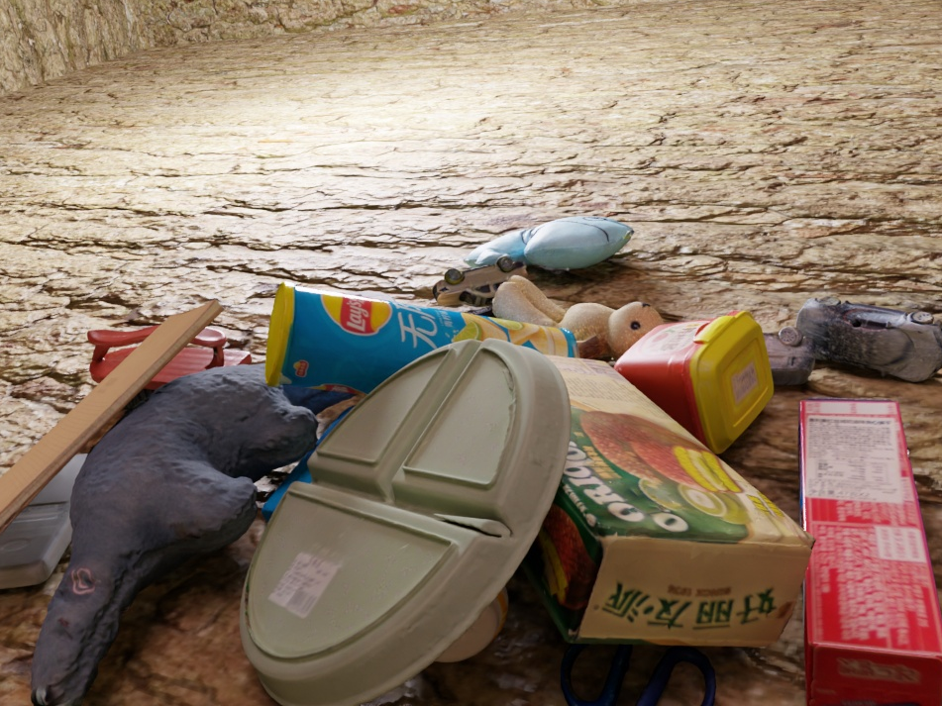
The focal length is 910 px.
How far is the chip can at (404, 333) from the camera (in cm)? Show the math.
Edge pixels: (273, 306), (579, 353)
Actual span across the view ≈ 21.5 cm
Span in pixels = √((579 - 273)² + (353 - 306)²) = 310 px
Distance from the camera = focal length · actual span / span in pixels = 910 · 21.5 / 310 = 63.1 cm
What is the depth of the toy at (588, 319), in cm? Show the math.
Edge pixels: (497, 288), (663, 323)
Actual span across the view ≈ 13.6 cm
Span in pixels = √((663 - 497)² + (323 - 288)²) = 170 px
Distance from the camera = focal length · actual span / span in pixels = 910 · 13.6 / 170 = 72.8 cm
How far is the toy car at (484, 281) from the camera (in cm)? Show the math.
Edge pixels: (432, 295), (526, 273)
Actual span across the view ≈ 9.0 cm
Span in pixels = √((526 - 432)² + (295 - 273)²) = 97 px
Distance from the camera = focal length · actual span / span in pixels = 910 · 9.0 / 97 = 84.4 cm
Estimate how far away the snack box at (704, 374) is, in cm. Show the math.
Edge pixels: (646, 332), (752, 422)
Actual span across the view ≈ 9.5 cm
Span in pixels = √((752 - 646)² + (422 - 332)²) = 139 px
Distance from the camera = focal length · actual span / span in pixels = 910 · 9.5 / 139 = 62.2 cm
